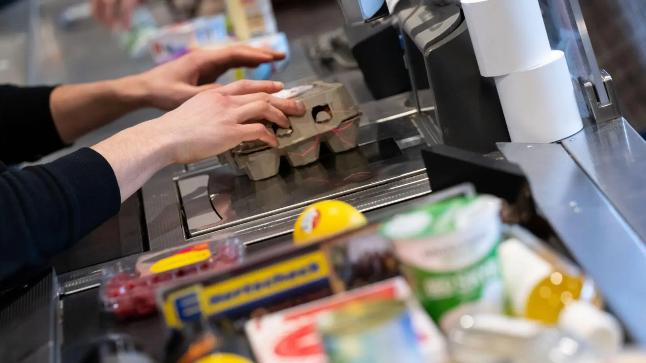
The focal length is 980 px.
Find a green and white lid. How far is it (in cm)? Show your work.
Location: (444, 218)
Opposite edges: (381, 231), (500, 205)
Apparent size = sqrt((500 - 381)^2 + (231 - 205)^2) = 122 px
Physical size ≈ 9.0 cm
Depth = focal length * physical size / apparent size = 980 * 9.0 / 122 = 72.3 cm
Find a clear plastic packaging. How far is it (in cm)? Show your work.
Location: (164, 271)
Opposite edges: (101, 298), (242, 243)
Apparent size = sqrt((242 - 101)^2 + (298 - 243)^2) = 151 px
Physical size ≈ 13.9 cm
Depth = focal length * physical size / apparent size = 980 * 13.9 / 151 = 90.2 cm
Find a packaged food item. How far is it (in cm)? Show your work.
Location: (250, 288)
Opposite edges: (162, 310), (329, 268)
Apparent size = sqrt((329 - 162)^2 + (310 - 268)^2) = 172 px
Physical size ≈ 13.6 cm
Depth = focal length * physical size / apparent size = 980 * 13.6 / 172 = 77.5 cm
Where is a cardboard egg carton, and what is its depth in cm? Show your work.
Location: (303, 132)
Opposite edges: (234, 170), (353, 102)
Apparent size = sqrt((353 - 234)^2 + (170 - 102)^2) = 137 px
Physical size ≈ 16.1 cm
Depth = focal length * physical size / apparent size = 980 * 16.1 / 137 = 115.2 cm
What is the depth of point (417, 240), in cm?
71.0
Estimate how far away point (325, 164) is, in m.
1.170
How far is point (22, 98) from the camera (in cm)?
140.7
